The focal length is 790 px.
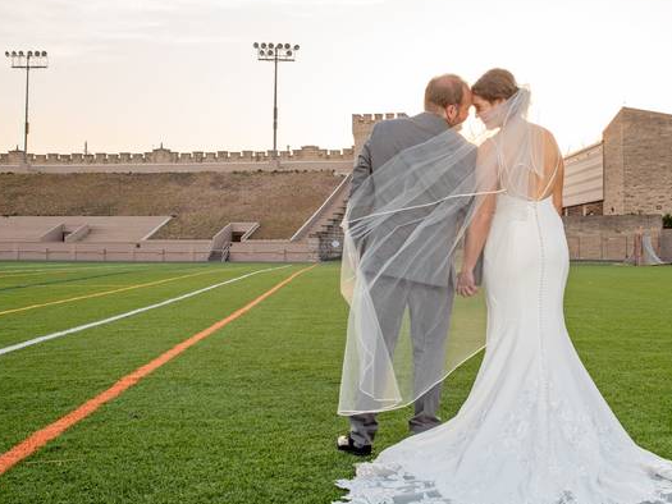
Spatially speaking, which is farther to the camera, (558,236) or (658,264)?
(658,264)

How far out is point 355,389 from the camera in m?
4.48

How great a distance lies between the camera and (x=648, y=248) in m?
41.0

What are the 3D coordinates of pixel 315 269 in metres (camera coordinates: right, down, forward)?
(-0.76, 0.67, 32.30)

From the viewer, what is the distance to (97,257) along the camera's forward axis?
48998 mm

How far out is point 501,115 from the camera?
423 centimetres

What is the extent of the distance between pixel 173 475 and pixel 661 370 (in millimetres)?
4684

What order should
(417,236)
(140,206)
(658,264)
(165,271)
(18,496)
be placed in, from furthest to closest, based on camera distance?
(140,206)
(658,264)
(165,271)
(417,236)
(18,496)

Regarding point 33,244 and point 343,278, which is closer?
point 343,278

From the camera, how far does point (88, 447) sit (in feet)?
14.9

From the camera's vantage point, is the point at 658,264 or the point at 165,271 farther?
the point at 658,264

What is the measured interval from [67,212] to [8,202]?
7.60 m

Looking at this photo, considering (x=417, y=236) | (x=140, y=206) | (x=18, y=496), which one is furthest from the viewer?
(x=140, y=206)

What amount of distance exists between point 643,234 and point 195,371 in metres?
41.9

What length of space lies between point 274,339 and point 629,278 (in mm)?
18106

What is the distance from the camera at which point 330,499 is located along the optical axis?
11.9 ft

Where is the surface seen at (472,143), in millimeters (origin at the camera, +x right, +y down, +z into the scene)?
(798, -630, 4544)

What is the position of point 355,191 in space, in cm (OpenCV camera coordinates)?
(12, -37, 483)

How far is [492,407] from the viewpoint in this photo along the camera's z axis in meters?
3.93

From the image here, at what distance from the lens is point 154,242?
50.0 metres

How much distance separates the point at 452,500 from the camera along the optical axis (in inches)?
139

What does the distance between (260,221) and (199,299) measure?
41.7 metres

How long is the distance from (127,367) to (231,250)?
41935 mm
